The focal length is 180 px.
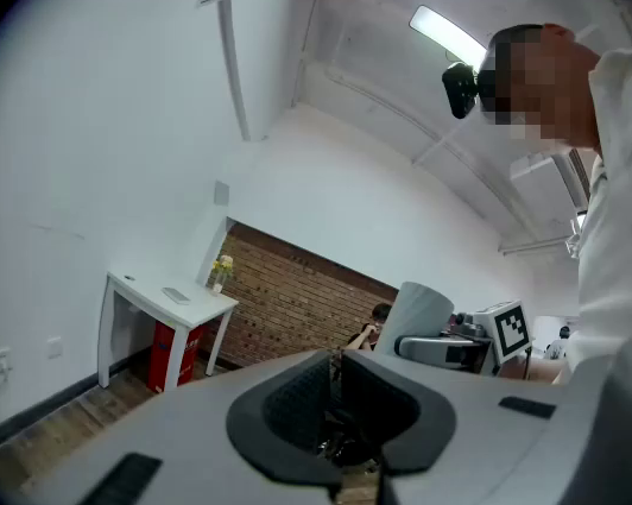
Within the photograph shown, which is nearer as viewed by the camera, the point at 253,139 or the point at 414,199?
the point at 253,139

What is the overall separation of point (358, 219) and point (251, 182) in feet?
3.621

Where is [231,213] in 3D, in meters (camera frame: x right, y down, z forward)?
(-0.789, -0.369, 1.609)

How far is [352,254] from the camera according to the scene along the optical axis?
1702 millimetres

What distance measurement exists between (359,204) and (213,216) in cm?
139.8

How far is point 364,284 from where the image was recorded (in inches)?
71.61

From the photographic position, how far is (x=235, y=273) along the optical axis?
1.680 metres

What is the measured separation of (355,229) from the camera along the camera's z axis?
5.711 ft

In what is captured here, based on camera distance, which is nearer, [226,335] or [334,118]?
[226,335]

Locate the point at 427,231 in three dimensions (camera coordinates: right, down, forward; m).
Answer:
(1.288, -0.271, 1.865)

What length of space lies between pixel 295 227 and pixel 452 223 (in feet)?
6.454

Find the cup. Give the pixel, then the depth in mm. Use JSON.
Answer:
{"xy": [419, 314], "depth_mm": 188}

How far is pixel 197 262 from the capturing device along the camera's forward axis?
1463 mm

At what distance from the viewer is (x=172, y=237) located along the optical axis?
118.2 cm

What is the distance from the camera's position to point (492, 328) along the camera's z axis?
14.5cm

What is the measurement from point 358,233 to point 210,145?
1.462m

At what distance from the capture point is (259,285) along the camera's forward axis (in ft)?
5.559

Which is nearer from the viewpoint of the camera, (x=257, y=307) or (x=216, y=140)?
(x=216, y=140)
